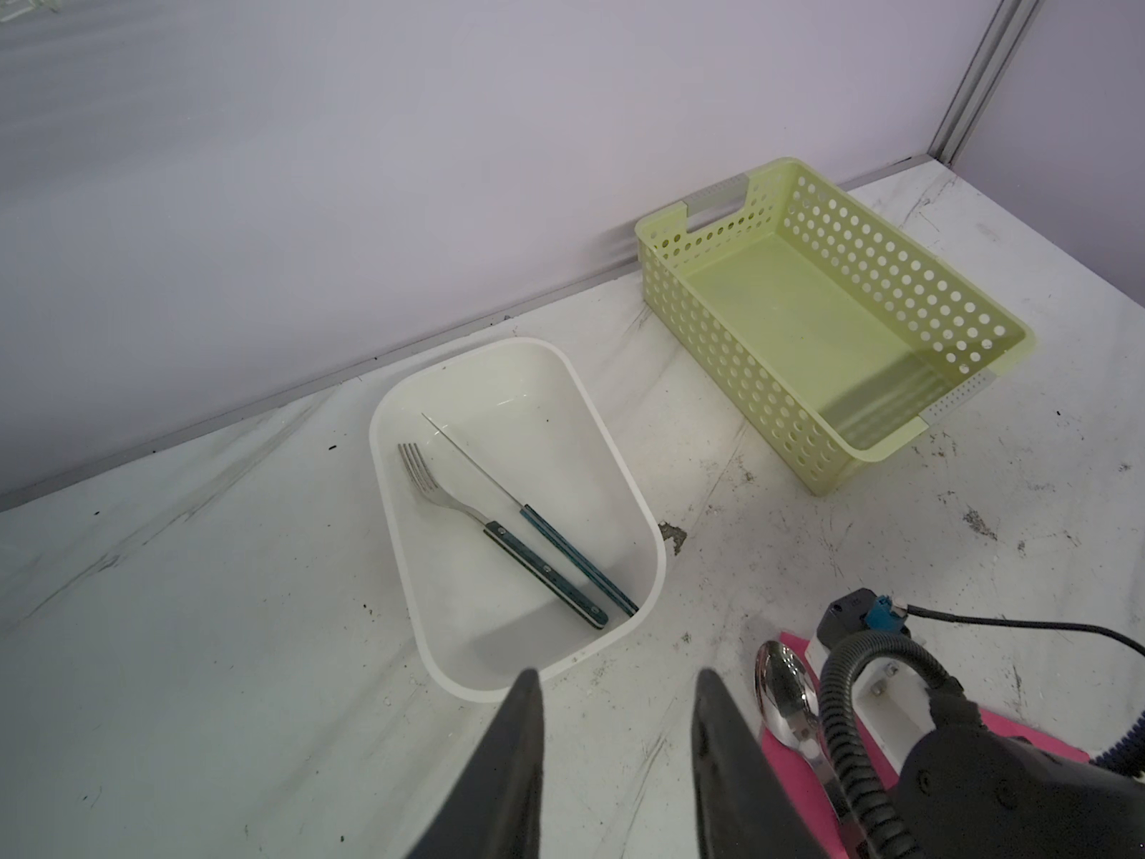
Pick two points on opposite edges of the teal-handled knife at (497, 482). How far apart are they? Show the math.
True span ≈ 23.8 cm
Edge pixels: (422, 412), (635, 613)
Span in pixels = √((635 - 422)² + (613 - 412)²) = 293 px
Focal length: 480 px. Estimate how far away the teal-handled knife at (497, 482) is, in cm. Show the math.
Distance from the camera = focal length × true span / span in pixels = 480 × 23.8 / 293 = 39.0 cm
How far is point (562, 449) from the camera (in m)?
0.429
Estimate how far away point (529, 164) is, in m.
0.444
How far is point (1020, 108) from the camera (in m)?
0.602
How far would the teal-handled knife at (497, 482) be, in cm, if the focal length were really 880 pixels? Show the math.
Distance from the camera = focal length × true span / span in pixels = 880 × 23.8 / 293 = 71.5 cm
